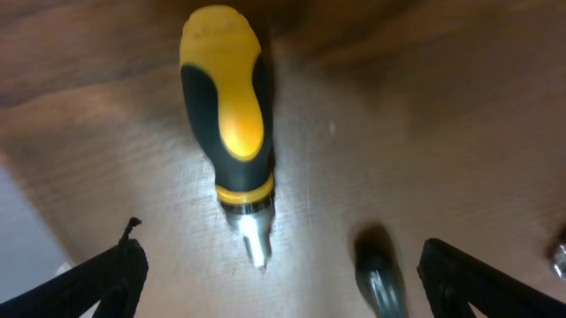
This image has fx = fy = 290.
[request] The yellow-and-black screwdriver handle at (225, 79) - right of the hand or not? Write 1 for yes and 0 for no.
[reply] 0
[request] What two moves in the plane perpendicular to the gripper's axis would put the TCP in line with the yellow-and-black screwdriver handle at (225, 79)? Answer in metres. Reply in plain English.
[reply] The sideways and vertical offset from the gripper's axis to the yellow-and-black screwdriver handle at (225, 79) is 0.017 metres to the left and 0.057 metres up.
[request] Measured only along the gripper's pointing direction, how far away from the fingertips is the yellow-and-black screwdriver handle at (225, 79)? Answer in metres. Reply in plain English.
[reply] Along the tool axis, the yellow-and-black screwdriver handle at (225, 79) sits beyond the tool tip by 0.018 metres.
